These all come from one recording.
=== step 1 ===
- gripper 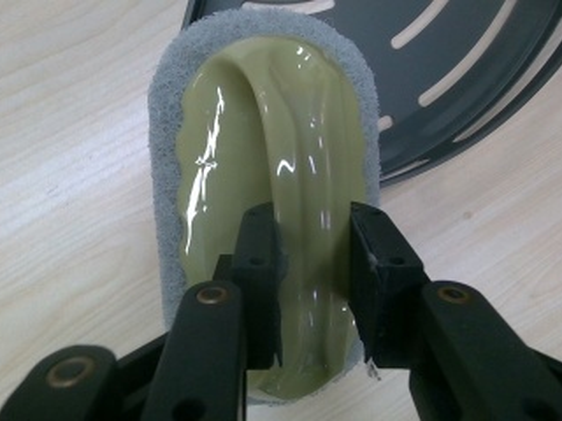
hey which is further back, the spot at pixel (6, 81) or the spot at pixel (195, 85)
The spot at pixel (6, 81).
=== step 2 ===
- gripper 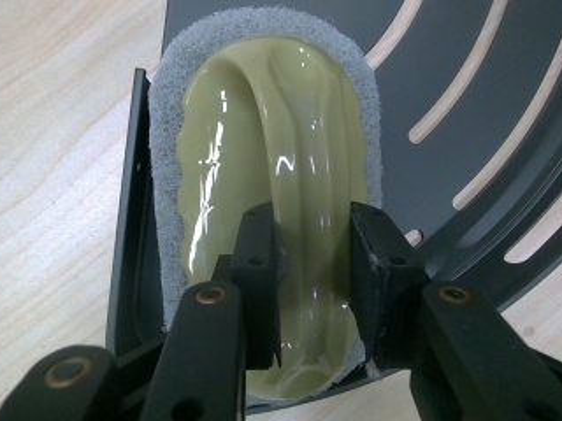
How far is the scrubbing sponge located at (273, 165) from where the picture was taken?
About 9.1 centimeters.
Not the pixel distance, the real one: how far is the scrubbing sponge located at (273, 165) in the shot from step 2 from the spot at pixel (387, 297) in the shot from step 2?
About 3.9 centimeters.
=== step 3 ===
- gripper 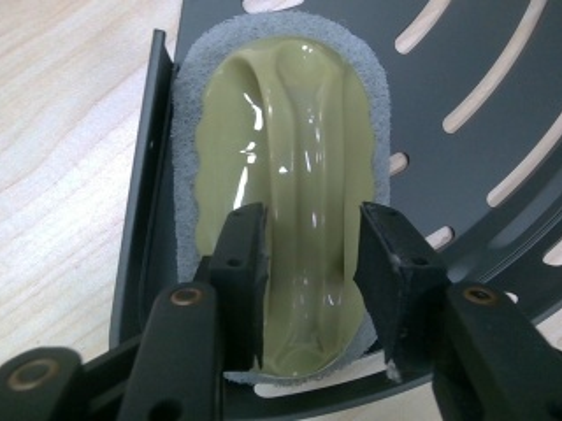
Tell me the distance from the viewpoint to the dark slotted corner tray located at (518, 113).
About 17.3 centimeters.
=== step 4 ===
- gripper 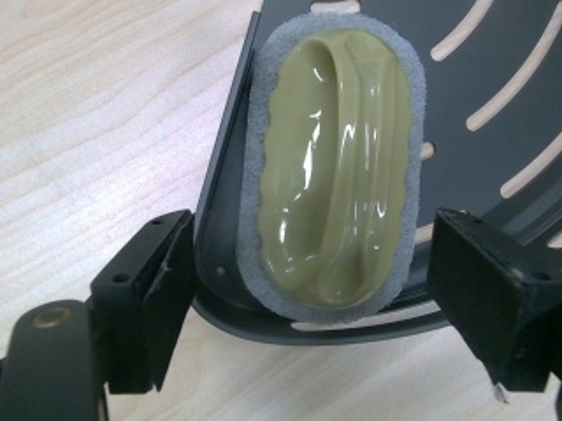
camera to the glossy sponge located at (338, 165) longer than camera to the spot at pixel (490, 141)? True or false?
False.
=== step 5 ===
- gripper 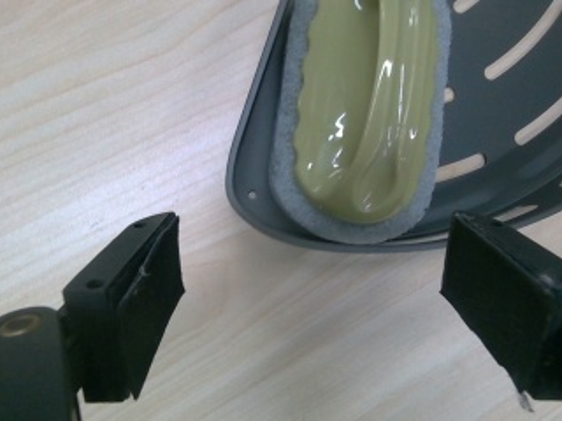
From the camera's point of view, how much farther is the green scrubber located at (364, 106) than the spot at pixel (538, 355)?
About 8.9 centimeters.
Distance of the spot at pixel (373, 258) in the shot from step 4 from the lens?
About 14.9 centimeters.
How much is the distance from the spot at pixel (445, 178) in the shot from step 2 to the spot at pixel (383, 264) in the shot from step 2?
About 12.9 centimeters.
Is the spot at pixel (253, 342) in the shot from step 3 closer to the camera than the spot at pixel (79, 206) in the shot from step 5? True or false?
True.
